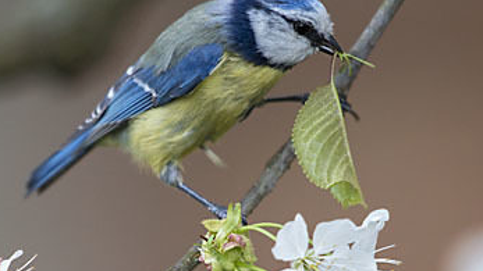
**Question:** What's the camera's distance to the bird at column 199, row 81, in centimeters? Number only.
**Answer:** 37.4

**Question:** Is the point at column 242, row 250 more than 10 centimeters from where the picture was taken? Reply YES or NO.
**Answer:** YES.

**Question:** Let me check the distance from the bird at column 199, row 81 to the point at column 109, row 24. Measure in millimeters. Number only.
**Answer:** 81

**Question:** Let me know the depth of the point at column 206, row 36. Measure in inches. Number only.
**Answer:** 14.8

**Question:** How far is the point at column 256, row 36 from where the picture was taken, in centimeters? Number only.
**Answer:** 36.6

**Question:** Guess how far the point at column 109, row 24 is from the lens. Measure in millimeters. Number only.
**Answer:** 442

